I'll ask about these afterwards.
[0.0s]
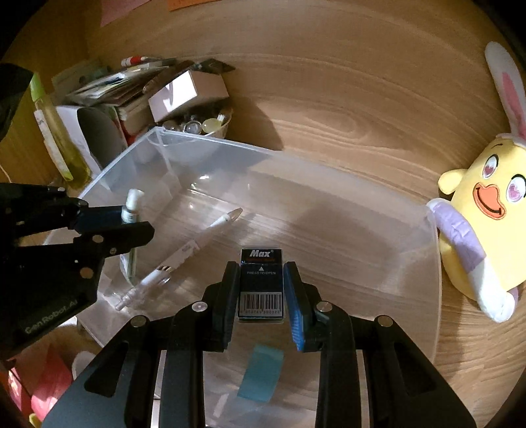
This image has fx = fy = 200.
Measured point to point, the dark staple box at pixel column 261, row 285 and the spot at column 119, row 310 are 13 centimetres apart.
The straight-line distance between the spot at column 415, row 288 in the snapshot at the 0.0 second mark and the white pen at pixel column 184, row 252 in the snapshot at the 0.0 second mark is 22 centimetres.
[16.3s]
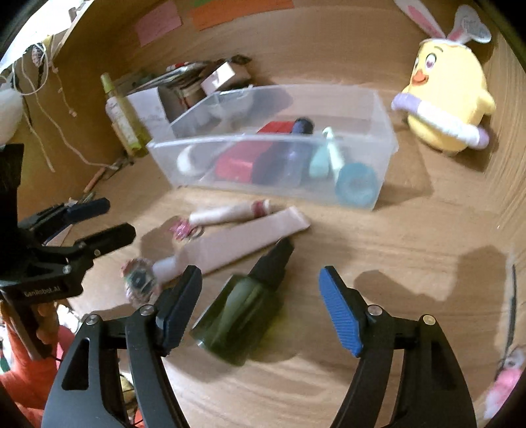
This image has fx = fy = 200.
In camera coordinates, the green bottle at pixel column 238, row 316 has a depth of 10 centimetres.
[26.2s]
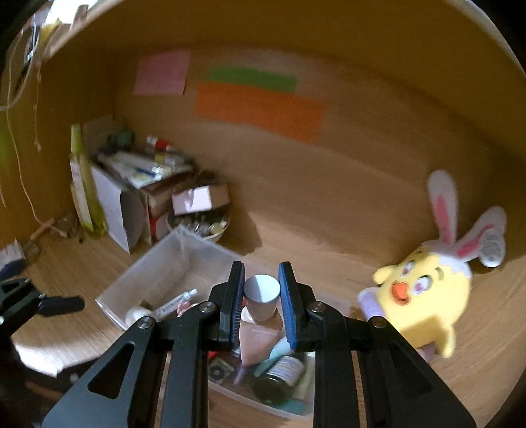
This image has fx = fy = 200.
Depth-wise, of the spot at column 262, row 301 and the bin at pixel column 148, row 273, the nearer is the spot at column 262, row 301.
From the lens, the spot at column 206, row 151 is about 34 centimetres away.
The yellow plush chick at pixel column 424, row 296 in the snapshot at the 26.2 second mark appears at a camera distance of 18 centimetres.
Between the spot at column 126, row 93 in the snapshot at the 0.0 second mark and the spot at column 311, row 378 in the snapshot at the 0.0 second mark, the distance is 33 centimetres.
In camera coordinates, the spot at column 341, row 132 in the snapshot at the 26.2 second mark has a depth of 25 centimetres.
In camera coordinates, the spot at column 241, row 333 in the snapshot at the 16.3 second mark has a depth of 10 centimetres.
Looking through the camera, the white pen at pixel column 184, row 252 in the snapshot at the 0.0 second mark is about 16 centimetres away.
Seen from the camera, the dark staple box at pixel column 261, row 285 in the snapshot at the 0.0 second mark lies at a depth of 11 centimetres.
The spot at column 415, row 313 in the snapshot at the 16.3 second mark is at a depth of 11 centimetres.
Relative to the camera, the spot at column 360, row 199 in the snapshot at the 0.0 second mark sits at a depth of 14 centimetres.
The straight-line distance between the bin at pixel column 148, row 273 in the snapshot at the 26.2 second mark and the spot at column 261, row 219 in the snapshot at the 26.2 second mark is 21 centimetres.
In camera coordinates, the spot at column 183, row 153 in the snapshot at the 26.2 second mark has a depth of 35 centimetres.
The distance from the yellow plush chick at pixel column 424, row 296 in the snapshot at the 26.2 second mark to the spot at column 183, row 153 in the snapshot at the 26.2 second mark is 45 centimetres.
